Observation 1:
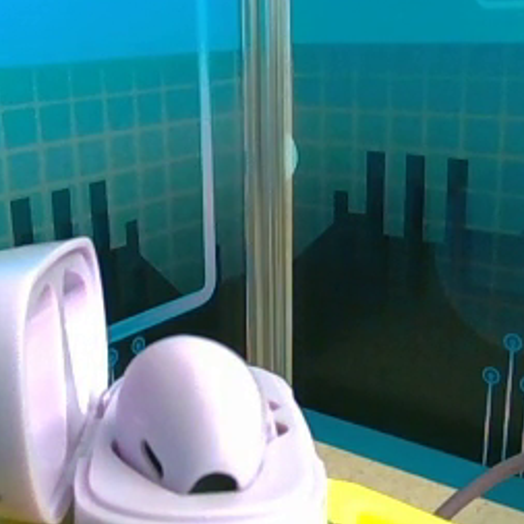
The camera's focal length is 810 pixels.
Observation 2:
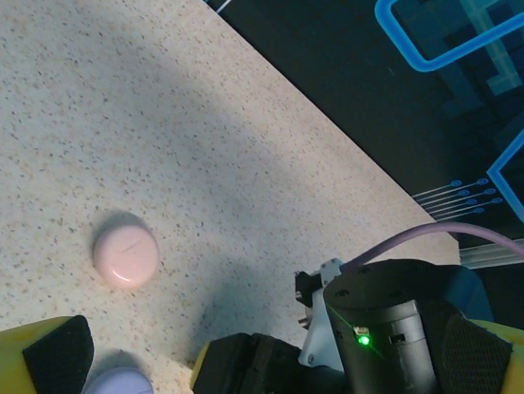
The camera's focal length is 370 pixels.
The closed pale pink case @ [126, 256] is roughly 4.8 centimeters across.
